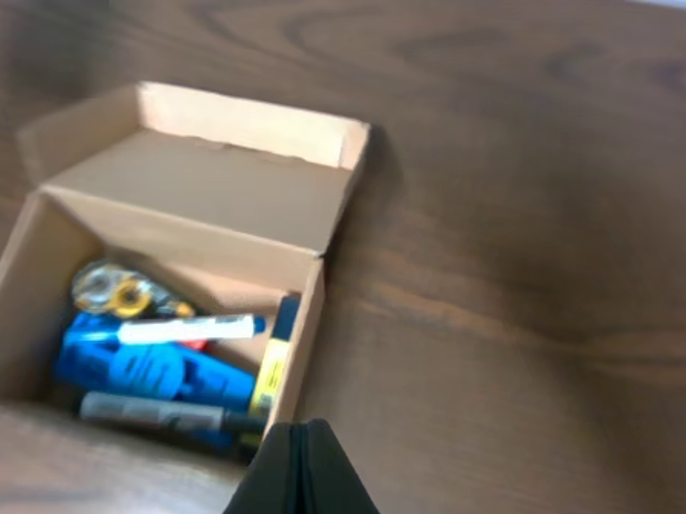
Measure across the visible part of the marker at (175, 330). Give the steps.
True size ≈ 14.8 cm
Edge pixels: (64, 337), (264, 325)
Size in pixels = √((264 - 64)² + (337 - 325)²) = 200 px
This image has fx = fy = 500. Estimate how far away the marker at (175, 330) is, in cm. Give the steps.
Distance from the camera = focal length × true size / size in pixels = 500 × 14.8 / 200 = 37.0 cm
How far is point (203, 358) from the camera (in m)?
0.357
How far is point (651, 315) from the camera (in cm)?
36.8
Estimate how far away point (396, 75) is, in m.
0.445
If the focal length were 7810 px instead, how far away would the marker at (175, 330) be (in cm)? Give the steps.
Distance from the camera = focal length × true size / size in pixels = 7810 × 14.8 / 200 = 577.9 cm
